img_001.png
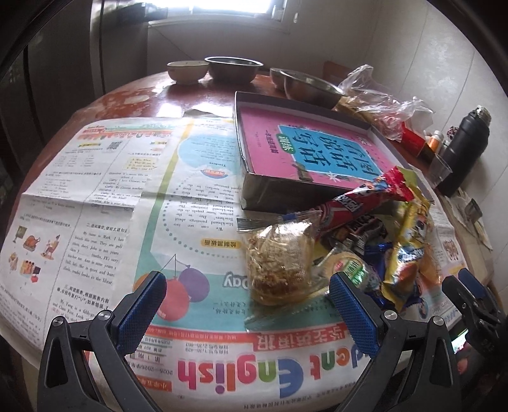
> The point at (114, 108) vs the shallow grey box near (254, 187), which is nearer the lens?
The shallow grey box near (254, 187)
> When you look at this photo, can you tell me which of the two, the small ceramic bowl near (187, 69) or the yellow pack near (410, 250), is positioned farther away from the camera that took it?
The small ceramic bowl
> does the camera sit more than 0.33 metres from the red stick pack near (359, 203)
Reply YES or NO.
NO
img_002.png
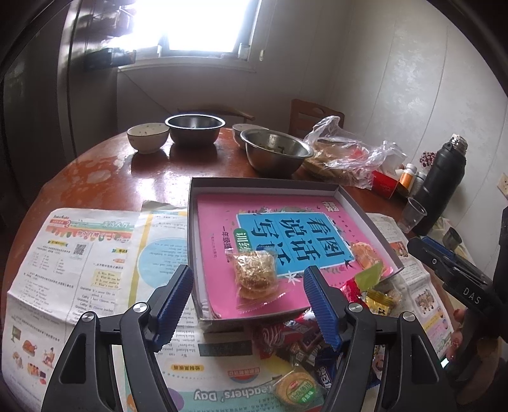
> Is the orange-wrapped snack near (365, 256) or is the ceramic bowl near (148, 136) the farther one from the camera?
The ceramic bowl
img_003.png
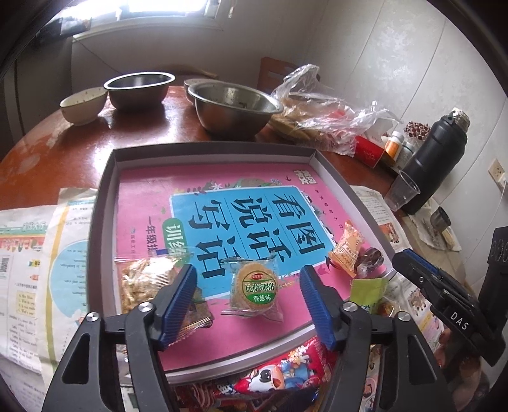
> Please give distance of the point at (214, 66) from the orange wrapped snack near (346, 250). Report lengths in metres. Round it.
1.27 metres
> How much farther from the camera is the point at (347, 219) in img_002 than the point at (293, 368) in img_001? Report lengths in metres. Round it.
0.25 metres
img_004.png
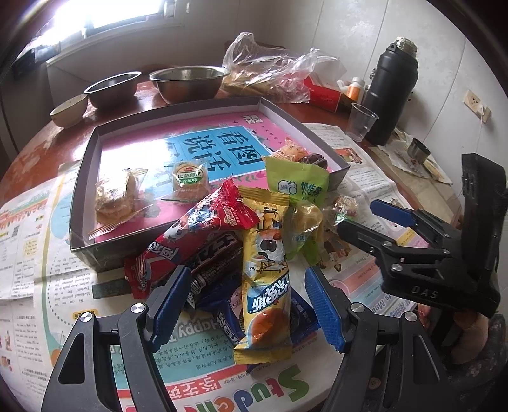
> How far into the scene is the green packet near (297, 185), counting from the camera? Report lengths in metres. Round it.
0.16 metres
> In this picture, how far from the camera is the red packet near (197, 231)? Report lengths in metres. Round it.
0.12 metres
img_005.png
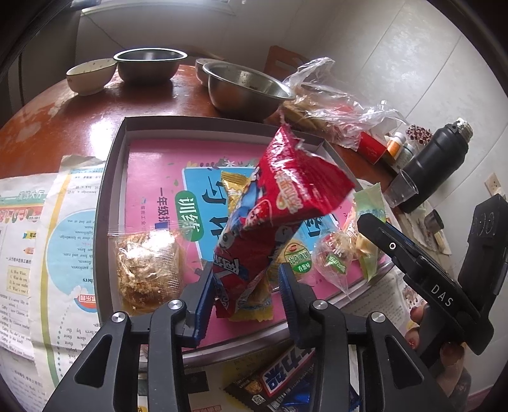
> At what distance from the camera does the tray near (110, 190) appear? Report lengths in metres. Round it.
0.13 metres
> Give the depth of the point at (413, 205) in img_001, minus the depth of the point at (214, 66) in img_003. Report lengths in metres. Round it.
-0.81 metres
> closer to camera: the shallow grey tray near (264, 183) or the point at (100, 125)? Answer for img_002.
The shallow grey tray near (264, 183)
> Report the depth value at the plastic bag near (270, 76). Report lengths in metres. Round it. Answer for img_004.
0.32 metres
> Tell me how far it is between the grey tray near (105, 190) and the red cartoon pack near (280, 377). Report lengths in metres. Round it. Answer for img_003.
0.21 metres
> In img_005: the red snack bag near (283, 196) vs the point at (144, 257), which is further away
The point at (144, 257)
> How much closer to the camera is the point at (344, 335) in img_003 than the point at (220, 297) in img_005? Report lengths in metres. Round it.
0.05 metres
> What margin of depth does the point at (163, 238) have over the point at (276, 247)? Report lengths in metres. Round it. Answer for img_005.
0.04 metres
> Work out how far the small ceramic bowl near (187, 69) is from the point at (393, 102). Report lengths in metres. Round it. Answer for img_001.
0.52 metres
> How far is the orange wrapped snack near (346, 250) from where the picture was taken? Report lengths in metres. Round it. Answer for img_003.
0.18 metres
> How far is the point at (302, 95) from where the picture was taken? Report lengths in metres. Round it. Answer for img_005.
0.33 metres
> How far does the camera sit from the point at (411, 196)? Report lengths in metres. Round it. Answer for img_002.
0.50 metres
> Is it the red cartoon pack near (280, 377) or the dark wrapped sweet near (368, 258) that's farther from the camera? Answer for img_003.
The dark wrapped sweet
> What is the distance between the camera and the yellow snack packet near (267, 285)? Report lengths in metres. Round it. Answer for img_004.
0.11 metres
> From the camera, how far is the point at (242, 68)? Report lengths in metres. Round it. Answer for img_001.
0.39 metres
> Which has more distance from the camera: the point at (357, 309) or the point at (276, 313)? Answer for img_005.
The point at (357, 309)
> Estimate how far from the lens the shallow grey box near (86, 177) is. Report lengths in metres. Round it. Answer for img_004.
0.16 metres
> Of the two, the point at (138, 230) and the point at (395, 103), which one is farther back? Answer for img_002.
The point at (395, 103)
